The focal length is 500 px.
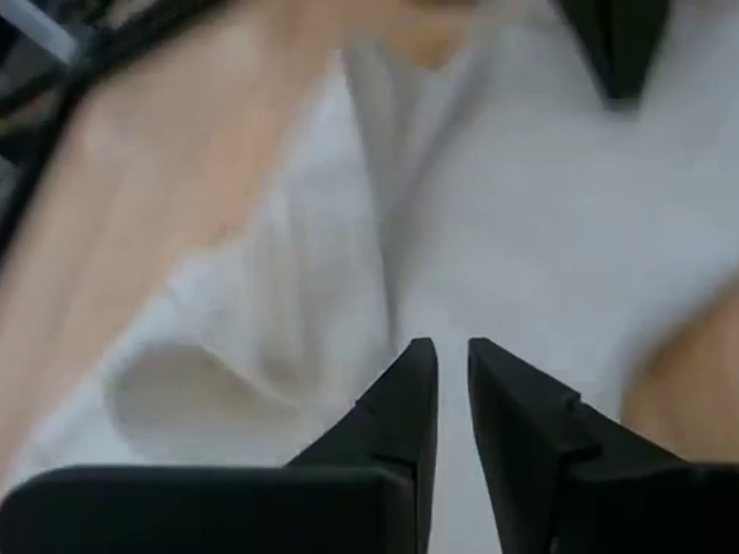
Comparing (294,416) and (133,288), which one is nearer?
(294,416)

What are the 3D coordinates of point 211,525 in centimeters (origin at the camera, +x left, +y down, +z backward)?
(1.2, 1.8, -3.7)

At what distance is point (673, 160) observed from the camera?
0.178m

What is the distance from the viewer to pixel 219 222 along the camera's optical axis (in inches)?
12.92

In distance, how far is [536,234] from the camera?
0.196m

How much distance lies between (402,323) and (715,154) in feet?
0.439

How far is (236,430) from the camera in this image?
23.8 cm

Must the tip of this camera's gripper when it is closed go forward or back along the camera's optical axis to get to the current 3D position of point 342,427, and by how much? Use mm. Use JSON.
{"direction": "back", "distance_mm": 40}

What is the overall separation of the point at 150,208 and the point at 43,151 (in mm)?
271

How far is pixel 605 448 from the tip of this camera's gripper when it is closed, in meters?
0.051

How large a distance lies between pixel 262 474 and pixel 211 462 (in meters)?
0.223

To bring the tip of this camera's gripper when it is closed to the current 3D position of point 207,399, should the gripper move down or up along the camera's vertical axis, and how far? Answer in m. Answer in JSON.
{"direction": "down", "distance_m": 0.042}

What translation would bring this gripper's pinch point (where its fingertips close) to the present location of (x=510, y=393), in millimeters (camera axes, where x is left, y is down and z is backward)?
(-4, -2, 33)

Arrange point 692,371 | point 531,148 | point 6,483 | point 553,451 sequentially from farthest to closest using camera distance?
point 6,483, point 531,148, point 692,371, point 553,451

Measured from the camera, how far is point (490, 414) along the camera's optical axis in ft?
0.278

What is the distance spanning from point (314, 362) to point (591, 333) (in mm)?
120

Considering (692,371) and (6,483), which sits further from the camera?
(6,483)

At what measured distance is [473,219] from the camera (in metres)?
0.217

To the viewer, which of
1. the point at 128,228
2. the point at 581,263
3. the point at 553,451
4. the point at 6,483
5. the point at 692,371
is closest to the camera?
the point at 553,451

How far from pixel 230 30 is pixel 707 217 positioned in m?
0.441

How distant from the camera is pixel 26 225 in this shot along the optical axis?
52.1 centimetres

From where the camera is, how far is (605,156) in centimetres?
19.5

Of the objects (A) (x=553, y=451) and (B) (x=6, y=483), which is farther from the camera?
(B) (x=6, y=483)

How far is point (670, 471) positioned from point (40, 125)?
68.5cm

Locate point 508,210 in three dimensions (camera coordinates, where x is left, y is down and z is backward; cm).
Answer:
(-5.9, -2.8, -20.8)

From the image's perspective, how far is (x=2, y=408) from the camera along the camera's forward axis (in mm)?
376

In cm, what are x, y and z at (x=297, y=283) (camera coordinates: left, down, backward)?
(3.3, 0.3, -23.7)
